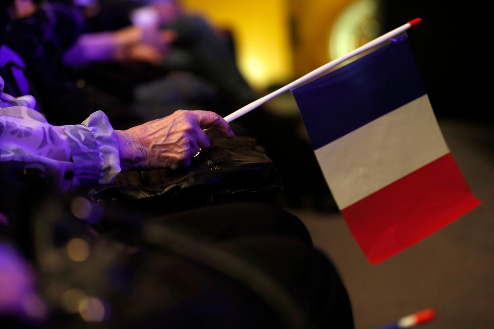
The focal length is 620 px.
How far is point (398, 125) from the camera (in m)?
0.731
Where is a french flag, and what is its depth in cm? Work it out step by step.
Position in the image: (384, 151)
Opposite edges: (350, 64), (416, 242)
Span in the image = √((416 − 350)² + (242 − 64)²) = 190 px
Real span ≈ 22.0 cm
Depth = focal length × real span ÷ span in the image = 620 × 22.0 ÷ 190 = 71.8 cm
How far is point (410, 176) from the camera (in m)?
0.729
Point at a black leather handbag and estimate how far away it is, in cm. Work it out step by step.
Position in the image: (200, 178)
Opposite edges: (91, 196), (276, 168)
Span in the image = √((276 − 91)² + (196 − 168)²) = 187 px
Real span ≈ 19.5 cm
Depth = focal length × real span ÷ span in the image = 620 × 19.5 ÷ 187 = 64.7 cm
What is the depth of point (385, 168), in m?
0.724
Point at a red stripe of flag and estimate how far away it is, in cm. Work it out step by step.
Position in the image: (409, 209)
Opposite edges: (355, 238), (464, 179)
Span in the image = √((464 − 355)² + (238 − 179)²) = 124 px
Real span ≈ 14.3 cm
Depth = focal length × real span ÷ span in the image = 620 × 14.3 ÷ 124 = 71.5 cm
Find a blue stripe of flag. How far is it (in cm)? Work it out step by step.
Position in the image: (358, 93)
Opposite edges: (304, 122), (414, 62)
Span in the image = √((414 − 304)² + (122 − 62)²) = 125 px
Real span ≈ 14.4 cm
Depth = focal length × real span ÷ span in the image = 620 × 14.4 ÷ 125 = 71.4 cm
